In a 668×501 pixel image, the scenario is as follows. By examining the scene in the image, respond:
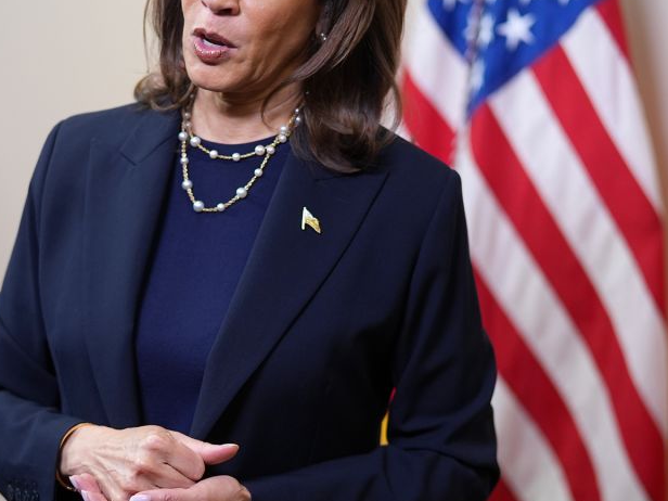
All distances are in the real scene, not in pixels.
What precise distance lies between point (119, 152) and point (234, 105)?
16 cm

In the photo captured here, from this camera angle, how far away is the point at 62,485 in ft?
4.82

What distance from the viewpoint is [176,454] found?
136 cm

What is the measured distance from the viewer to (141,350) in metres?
1.49

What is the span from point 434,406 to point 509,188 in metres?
0.96

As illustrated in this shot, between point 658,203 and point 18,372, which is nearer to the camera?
point 18,372

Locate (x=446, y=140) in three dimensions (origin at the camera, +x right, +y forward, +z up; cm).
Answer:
(23, 264, 22)

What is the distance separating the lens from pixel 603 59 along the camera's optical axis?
2385 mm

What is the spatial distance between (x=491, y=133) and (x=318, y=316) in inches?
41.7

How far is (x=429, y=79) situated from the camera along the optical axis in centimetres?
263

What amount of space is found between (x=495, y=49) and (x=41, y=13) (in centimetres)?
140

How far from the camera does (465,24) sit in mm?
2624

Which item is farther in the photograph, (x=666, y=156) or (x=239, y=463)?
(x=666, y=156)

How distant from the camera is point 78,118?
1.67m

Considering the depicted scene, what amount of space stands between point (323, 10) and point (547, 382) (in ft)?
3.50

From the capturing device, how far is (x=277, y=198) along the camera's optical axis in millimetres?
1527

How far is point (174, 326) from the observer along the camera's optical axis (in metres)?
1.49

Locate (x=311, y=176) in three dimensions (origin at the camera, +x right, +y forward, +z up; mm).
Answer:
(-27, 1558, 90)

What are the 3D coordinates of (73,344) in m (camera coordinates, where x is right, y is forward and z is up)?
(-0.31, 1.51, -0.11)

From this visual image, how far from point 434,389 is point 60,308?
1.50ft
